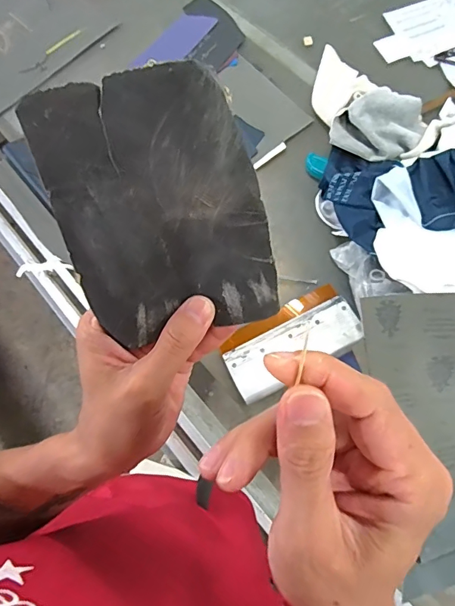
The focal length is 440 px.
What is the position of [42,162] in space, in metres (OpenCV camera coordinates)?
(-0.095, -0.072, 0.216)

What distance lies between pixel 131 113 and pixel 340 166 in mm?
697

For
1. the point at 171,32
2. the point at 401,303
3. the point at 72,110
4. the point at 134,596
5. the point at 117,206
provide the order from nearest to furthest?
the point at 72,110 < the point at 117,206 < the point at 134,596 < the point at 401,303 < the point at 171,32

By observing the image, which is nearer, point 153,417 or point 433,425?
point 153,417

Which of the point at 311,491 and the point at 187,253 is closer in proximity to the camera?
the point at 311,491

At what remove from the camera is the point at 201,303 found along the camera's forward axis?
255mm

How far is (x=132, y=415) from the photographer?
240mm

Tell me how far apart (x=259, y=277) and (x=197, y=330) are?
0.152 ft

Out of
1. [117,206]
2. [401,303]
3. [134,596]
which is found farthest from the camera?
[401,303]

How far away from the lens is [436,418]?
2.121 feet

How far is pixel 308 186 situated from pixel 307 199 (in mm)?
28

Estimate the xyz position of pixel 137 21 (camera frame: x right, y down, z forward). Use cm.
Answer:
(-21.3, -67.3, 98.8)

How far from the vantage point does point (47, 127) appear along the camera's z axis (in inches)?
8.23

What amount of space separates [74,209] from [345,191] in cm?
64.2

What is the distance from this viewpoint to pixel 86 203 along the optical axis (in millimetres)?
226

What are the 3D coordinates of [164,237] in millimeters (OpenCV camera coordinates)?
(-36, -37, 242)

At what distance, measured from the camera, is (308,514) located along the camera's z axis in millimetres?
174

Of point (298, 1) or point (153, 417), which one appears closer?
point (153, 417)

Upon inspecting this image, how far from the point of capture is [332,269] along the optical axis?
0.794 m

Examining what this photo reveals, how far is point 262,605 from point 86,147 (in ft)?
1.199

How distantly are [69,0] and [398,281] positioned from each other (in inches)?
41.17

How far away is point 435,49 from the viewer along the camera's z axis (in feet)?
3.098

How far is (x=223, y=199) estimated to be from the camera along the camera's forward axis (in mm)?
234
